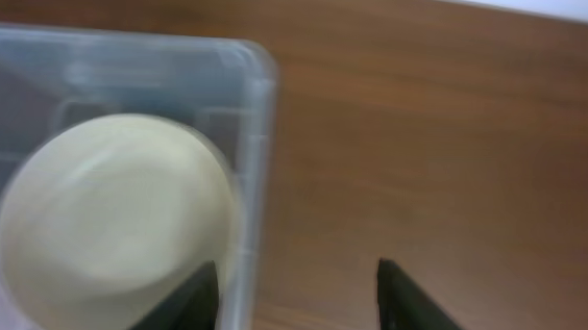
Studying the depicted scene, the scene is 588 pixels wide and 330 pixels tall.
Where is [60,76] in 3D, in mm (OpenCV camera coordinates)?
(-229, -87, 324)

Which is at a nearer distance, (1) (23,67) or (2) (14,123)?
(1) (23,67)

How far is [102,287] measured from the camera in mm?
342

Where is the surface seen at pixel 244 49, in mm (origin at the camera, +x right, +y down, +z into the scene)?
(-38, -89, 258)

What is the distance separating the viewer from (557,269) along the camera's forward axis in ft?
1.170

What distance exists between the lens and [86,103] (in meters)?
0.396

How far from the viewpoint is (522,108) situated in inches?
15.05

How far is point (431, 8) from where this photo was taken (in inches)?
15.87

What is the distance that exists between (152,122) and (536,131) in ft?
1.348

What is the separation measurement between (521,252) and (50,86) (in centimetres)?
53.2

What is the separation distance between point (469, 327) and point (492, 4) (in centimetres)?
36.7

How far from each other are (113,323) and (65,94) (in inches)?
10.48

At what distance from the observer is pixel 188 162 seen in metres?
0.339

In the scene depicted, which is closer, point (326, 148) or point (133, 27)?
point (326, 148)

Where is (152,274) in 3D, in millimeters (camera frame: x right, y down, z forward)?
(-149, 116, 358)

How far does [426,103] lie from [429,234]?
14.7 cm

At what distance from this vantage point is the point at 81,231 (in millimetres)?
348

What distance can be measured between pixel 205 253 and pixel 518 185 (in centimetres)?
34.2

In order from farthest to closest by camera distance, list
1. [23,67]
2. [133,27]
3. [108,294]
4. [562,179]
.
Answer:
[133,27], [562,179], [108,294], [23,67]

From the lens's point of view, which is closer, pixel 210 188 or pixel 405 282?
pixel 405 282

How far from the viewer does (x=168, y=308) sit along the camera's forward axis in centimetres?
6.8

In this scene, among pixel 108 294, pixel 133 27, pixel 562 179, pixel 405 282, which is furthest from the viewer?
pixel 133 27

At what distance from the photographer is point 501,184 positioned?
37.1cm
